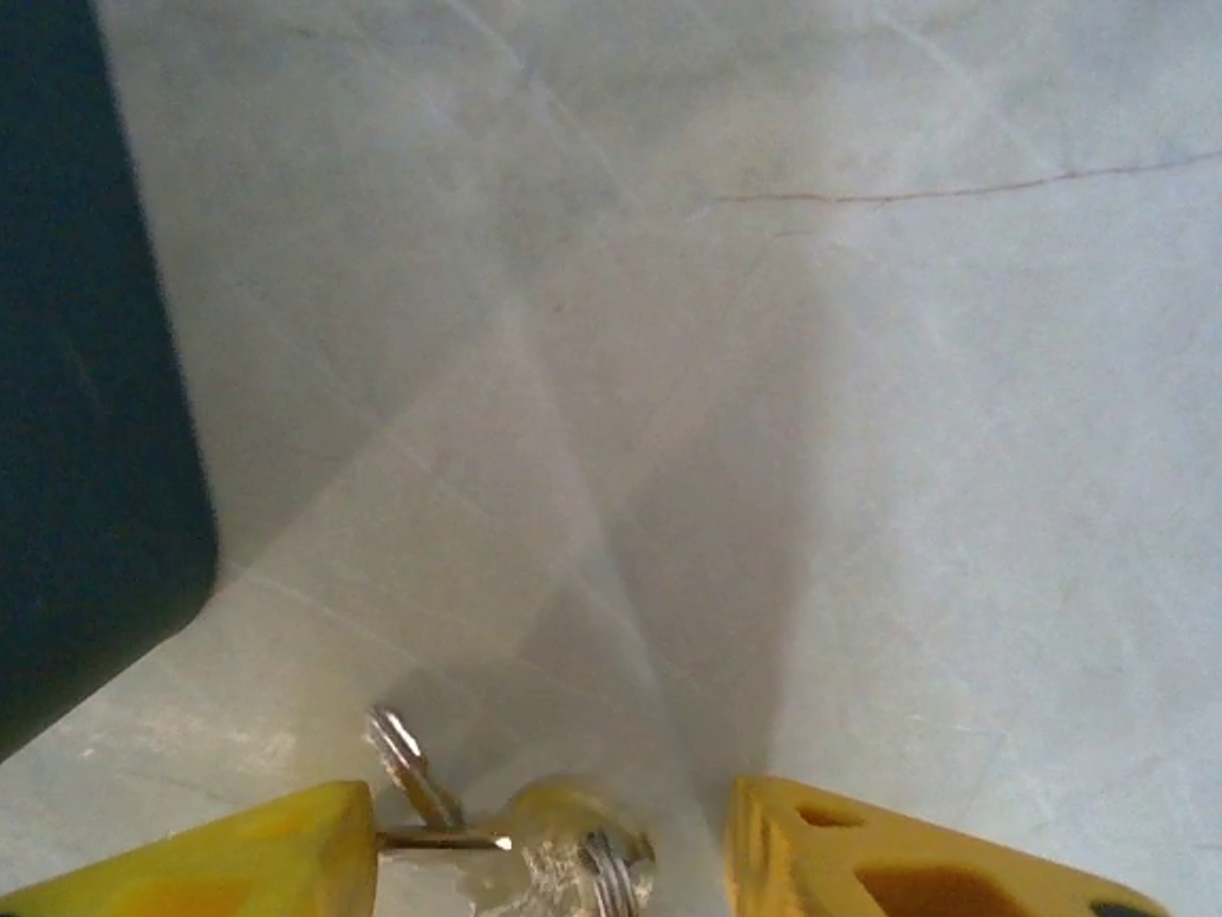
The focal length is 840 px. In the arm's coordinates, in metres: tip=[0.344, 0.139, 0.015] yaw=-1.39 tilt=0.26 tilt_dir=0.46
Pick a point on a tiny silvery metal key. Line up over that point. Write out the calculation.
Tiny silvery metal key: pixel (546, 903)
Going straight down, the gripper lands at: (549, 820)
Gap right in the image ≈ -0.001 m
Gap up in the image ≈ -0.009 m
Image right, in the arm's axes = (cos(yaw), sin(yaw)) = (cos(-1.39), sin(-1.39)) = (0.180, -0.984)
Image up, in the arm's axes = (-sin(yaw), cos(yaw)) = (0.984, 0.180)
Move = gap right · image right + gap up · image up = -0.001 · (0.180, -0.984) + (-0.009) · (0.984, 0.180) = (-0.009, -0.001) m
Target = tip + move = (0.344, 0.139) + (-0.009, -0.001) = (0.335, 0.138) m
Distance to move = √((-0.009)² + (-0.001)²) = 0.009 m
Lined up to begin with (within 0.02 m)? 0.009 < 0.02, so yes
